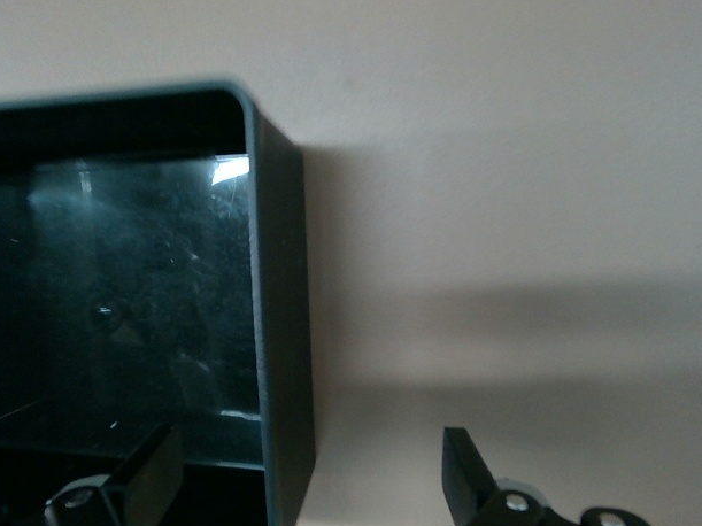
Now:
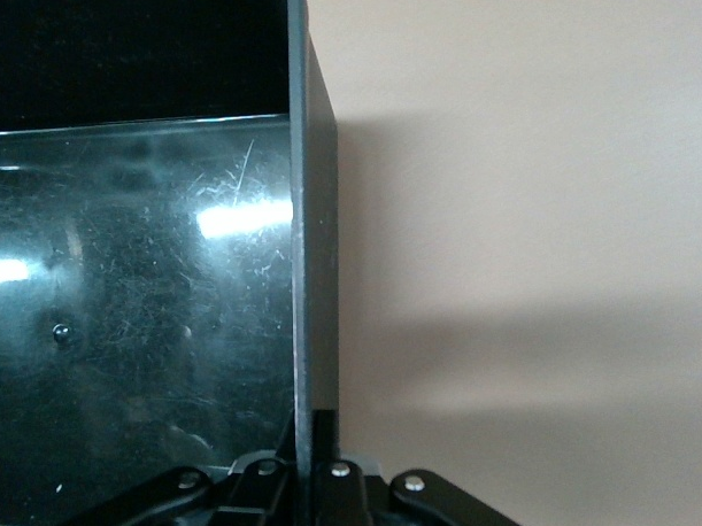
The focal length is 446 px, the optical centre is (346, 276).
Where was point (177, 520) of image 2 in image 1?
on the gripper
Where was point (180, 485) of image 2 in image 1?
on the gripper
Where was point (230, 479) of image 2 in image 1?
on the gripper
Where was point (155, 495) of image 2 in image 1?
on the gripper
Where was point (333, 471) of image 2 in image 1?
on the gripper
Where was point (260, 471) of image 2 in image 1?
on the gripper
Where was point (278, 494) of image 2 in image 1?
on the gripper
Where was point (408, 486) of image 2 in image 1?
on the gripper
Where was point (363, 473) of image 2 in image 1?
on the gripper
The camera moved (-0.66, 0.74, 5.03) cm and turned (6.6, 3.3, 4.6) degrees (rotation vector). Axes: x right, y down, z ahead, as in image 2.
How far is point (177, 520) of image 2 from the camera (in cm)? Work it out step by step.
Match in image 1: it moves with the camera, so can't triangulate
Estimated depth ≈ 10.2 cm
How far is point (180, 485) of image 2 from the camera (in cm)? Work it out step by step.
Match in image 1: it moves with the camera, so can't triangulate
Estimated depth ≈ 10.9 cm
